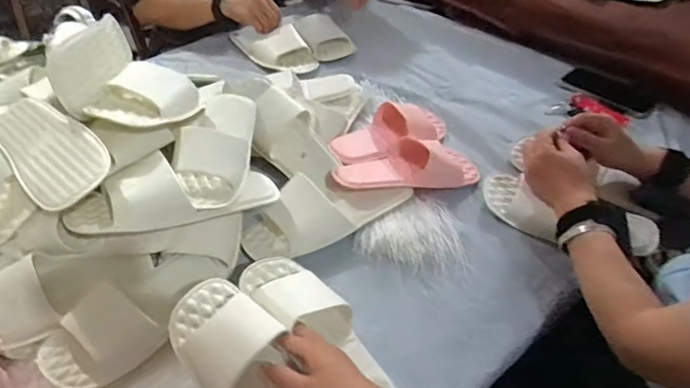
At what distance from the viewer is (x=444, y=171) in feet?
2.451

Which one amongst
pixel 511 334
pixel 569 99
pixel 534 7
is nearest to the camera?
pixel 511 334

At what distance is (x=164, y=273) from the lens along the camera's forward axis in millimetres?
607

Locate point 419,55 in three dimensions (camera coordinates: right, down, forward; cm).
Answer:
(15.3, -29.0, 103.9)

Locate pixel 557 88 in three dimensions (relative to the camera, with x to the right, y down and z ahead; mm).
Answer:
(403, -202, 971)

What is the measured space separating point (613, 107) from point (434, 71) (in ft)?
1.043

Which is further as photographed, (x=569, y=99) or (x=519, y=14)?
(x=519, y=14)

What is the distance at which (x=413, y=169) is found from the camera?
763 mm

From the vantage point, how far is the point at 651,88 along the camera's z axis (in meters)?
0.926

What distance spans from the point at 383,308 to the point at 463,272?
118mm

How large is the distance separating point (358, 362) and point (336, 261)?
147 mm

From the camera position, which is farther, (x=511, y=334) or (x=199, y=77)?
(x=199, y=77)

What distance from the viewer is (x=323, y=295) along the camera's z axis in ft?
1.917

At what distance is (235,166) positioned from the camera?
0.652 meters

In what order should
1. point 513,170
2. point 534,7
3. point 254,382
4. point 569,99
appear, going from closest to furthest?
point 254,382 < point 513,170 < point 569,99 < point 534,7

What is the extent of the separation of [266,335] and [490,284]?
306 millimetres

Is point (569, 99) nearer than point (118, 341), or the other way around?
point (118, 341)

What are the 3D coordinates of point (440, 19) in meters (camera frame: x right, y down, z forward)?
(0.213, -0.395, 1.129)

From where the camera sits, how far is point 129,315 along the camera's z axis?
541 mm

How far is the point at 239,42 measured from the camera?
107.4cm

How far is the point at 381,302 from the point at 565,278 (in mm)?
234

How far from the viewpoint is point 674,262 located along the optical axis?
615 millimetres

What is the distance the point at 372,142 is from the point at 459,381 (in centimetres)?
39.7
